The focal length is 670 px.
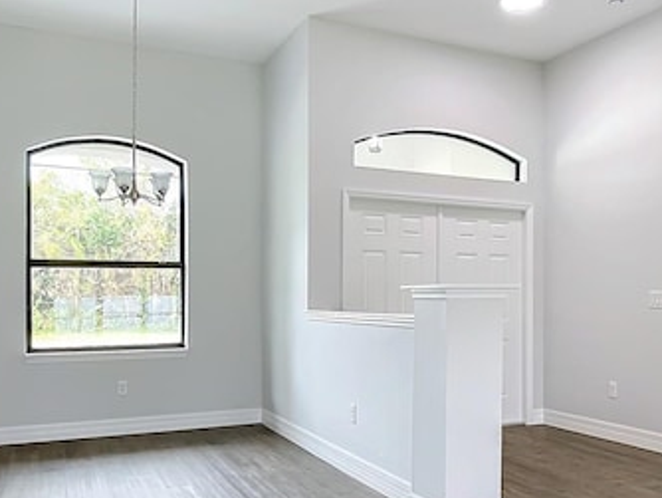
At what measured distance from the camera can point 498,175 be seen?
6022 mm

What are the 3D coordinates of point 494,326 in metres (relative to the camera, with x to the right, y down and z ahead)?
(0.81, 0.38, 3.23)

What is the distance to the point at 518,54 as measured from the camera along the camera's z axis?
19.5 ft

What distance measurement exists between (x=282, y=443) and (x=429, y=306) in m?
2.45

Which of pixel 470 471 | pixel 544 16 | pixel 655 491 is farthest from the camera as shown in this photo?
pixel 544 16

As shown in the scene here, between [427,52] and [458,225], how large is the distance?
4.79ft

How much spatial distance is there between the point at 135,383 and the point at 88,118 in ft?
7.29

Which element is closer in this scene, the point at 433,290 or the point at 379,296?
the point at 433,290

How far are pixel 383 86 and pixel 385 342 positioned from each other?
95.9 inches

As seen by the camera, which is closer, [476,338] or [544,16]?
[476,338]

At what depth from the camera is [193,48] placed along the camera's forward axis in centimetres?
594

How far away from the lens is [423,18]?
17.2 ft

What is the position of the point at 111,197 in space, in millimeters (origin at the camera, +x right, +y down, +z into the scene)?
(-1727, -395, 5549)

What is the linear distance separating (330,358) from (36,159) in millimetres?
2968

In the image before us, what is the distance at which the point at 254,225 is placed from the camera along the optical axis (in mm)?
6178

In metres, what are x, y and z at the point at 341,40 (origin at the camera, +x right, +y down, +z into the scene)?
(0.10, -1.60, 5.33)

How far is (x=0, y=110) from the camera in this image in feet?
18.1

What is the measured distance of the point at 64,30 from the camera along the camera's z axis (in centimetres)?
564

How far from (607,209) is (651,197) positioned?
0.45m

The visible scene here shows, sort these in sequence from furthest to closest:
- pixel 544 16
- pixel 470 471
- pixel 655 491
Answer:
pixel 544 16
pixel 655 491
pixel 470 471

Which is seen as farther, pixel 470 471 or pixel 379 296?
pixel 379 296

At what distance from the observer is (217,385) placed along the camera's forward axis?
5.98 meters

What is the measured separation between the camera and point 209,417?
19.4 ft
